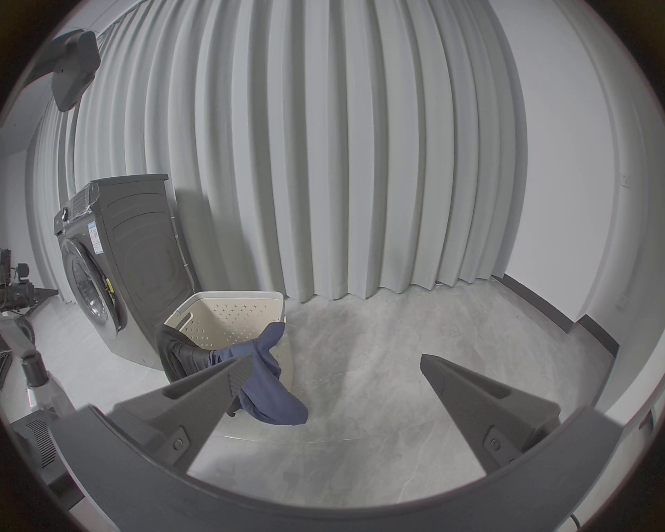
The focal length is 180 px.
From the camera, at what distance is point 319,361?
2.358 ft

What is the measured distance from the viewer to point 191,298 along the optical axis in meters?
0.544

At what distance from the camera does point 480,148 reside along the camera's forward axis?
2.630 feet

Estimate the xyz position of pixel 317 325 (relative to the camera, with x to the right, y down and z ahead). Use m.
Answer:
(-0.083, 0.315, 0.930)

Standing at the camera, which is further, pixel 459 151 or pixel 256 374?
pixel 459 151

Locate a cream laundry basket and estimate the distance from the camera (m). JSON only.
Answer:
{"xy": [228, 298], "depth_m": 0.597}

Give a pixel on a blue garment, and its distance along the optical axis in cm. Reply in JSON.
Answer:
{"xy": [266, 388], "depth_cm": 35.9}

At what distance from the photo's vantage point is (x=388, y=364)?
27.14 inches

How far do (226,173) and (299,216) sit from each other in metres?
0.456

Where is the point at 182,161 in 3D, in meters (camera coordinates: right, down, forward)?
(-0.796, -0.552, 0.693)

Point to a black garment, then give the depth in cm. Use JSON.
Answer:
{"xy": [176, 357], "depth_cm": 35.9}

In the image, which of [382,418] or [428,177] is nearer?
[382,418]

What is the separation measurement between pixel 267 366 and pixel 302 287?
69.0 centimetres

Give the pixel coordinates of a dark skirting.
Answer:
[554, 311]

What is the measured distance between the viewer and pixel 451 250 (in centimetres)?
106.5

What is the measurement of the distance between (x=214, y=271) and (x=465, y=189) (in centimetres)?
161.5

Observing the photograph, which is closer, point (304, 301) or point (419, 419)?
point (419, 419)

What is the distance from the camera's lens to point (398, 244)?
40.18 inches

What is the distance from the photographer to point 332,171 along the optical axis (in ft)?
2.650

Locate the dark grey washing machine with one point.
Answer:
(121, 256)

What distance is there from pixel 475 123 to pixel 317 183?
3.308 feet

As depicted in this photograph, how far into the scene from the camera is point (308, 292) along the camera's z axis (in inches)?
43.47
